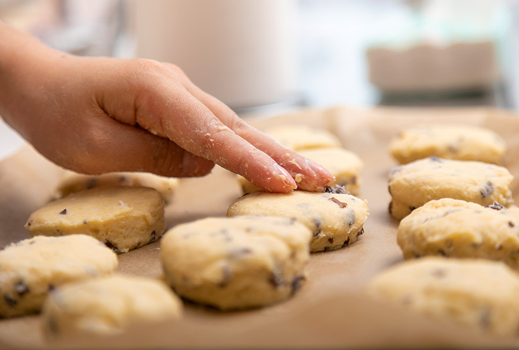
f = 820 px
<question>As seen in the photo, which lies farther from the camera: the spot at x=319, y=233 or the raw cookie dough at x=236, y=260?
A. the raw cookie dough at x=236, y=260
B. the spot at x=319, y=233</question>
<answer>B</answer>
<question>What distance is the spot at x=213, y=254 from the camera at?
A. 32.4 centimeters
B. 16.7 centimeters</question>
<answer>A</answer>
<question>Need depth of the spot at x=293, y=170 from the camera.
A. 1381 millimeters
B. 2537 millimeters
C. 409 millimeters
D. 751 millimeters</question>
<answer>C</answer>
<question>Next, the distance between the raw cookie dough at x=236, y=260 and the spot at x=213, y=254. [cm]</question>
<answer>1.0 centimeters</answer>
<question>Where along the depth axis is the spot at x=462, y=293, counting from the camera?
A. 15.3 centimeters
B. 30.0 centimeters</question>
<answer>B</answer>
